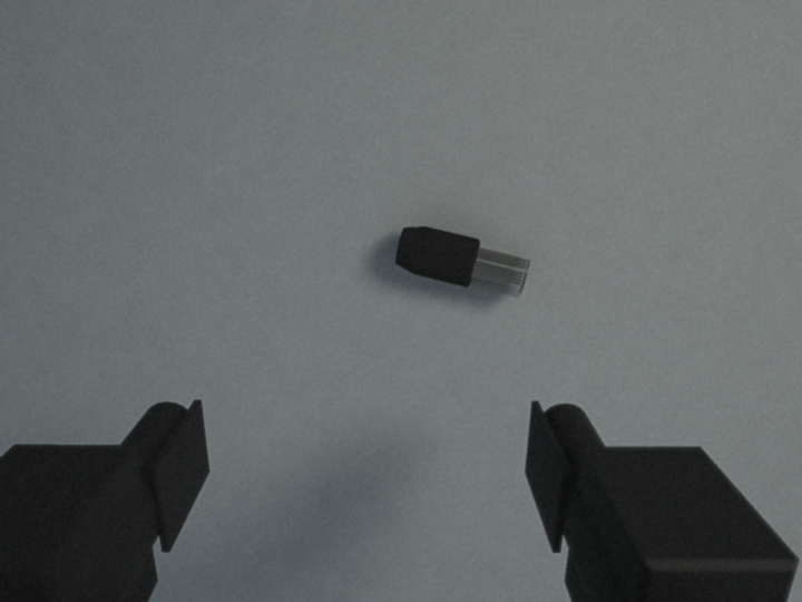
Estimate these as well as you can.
In the wrist camera's image, what's the vertical gap between the plug near (461, 260) and the gripper's pointing direction?
(A) 3cm down
(B) 3cm up
B
How far does the surface at (168, 265) sit from the gripper fingertips?
(A) 5cm
(B) 2cm
(C) 10cm
(D) 22cm
C
In 3D, how far are the fingertips from the surface at (655, 375)?
(A) 9cm
(B) 17cm
A
